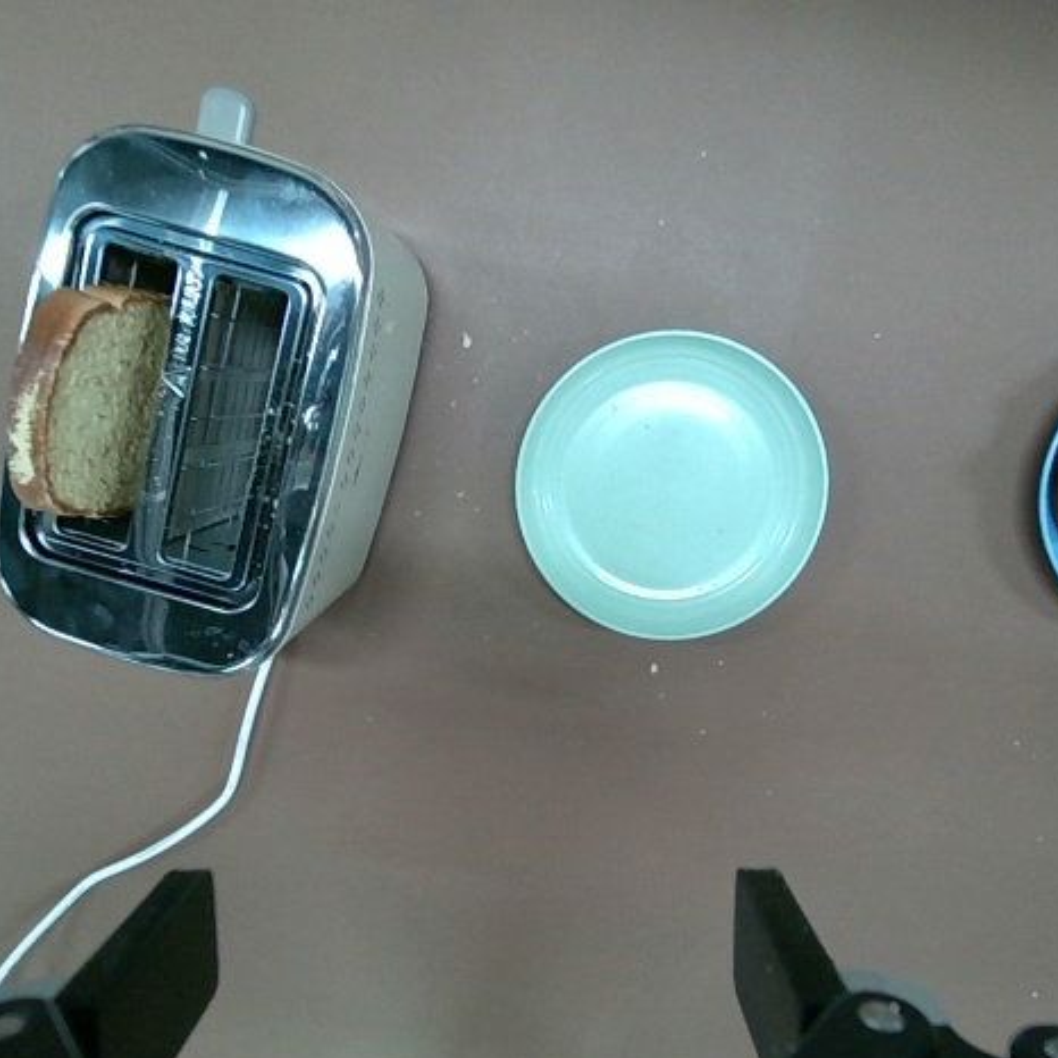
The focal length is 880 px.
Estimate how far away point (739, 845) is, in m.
0.630
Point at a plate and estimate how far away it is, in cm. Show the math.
Location: (670, 466)
Edges: (516, 485), (827, 485)
Span in pixels = 827 - 516 = 311 px
Real span ≈ 19.8 cm
Distance = focal length × real span / span in pixels = 880 × 19.8 / 311 = 56.0 cm
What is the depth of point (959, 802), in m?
0.618
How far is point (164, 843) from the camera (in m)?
0.641
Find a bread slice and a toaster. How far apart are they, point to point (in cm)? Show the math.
Bread slice: pixel (96, 346), depth ≈ 37.7 cm
Toaster: pixel (296, 300), depth ≈ 39.4 cm
Offset in the image plane ≈ 8.5 cm
Depth offset = 39.4 - 37.7 = 1.7 cm
Straight-line distance = √(offset in the image plane² + depth offset²) = √(8.5² + 1.7²) = 8.7 cm
